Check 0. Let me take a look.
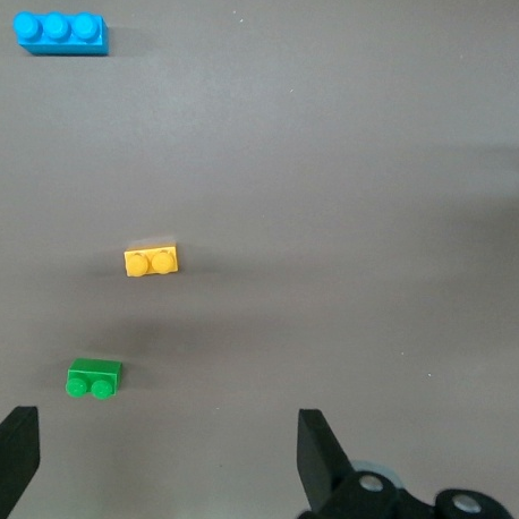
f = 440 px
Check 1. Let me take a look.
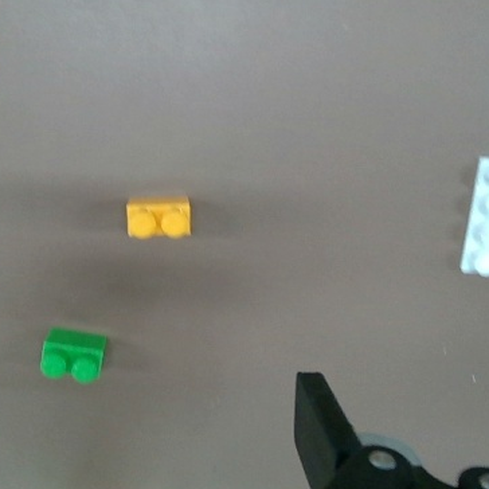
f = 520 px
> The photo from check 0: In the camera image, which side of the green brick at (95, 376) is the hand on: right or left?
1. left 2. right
2
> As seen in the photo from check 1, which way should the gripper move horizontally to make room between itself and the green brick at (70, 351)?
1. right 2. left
1
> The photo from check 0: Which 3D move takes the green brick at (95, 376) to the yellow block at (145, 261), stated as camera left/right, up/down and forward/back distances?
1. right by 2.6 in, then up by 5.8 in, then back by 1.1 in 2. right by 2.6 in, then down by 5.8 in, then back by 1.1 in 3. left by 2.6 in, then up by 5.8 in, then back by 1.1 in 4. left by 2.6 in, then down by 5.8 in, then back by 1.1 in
1
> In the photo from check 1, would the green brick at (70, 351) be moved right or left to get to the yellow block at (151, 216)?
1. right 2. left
1
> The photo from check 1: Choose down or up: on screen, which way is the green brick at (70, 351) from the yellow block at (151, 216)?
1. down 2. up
1
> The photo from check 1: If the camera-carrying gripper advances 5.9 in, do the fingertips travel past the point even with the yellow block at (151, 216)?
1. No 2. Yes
1
